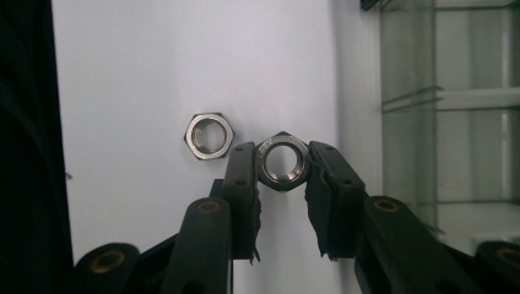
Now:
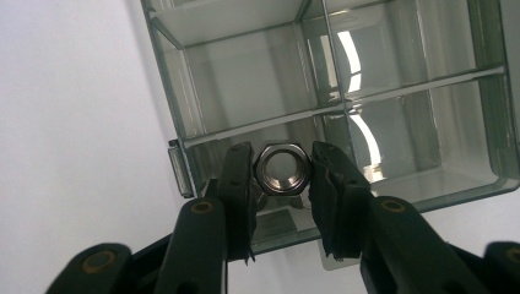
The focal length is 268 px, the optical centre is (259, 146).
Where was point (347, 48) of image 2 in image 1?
out of view
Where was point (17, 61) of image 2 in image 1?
[212, 92]
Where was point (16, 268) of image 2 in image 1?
out of view
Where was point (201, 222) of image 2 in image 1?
on the gripper
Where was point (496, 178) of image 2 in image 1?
out of view
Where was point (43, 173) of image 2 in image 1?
hidden
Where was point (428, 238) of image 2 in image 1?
on the gripper
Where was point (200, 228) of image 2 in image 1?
on the gripper
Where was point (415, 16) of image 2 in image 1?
out of view
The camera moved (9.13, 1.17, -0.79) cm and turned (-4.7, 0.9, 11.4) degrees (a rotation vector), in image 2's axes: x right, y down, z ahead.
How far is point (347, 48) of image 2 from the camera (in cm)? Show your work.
In image 1: out of view, so can't triangulate
Depth ≈ 13.9 cm
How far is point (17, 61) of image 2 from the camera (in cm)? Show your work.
In image 1: (212, 92)
Lens distortion: small
Corrected for the turn = (212, 92) rotated by (4.7, -0.9, -11.4) degrees = (195, 80)
Disparity in x = 195 - 17 = 178 px
Pixels from centre = 195 - 259 = -64 px
Depth = (focal length · move right - pixels from centre · move ahead) / disparity = (268 · 9.13 - (-64) · (-0.79)) / 178 = (2446.84 - 50.56) / 178 = 2396.28 / 178 = 13.5 cm
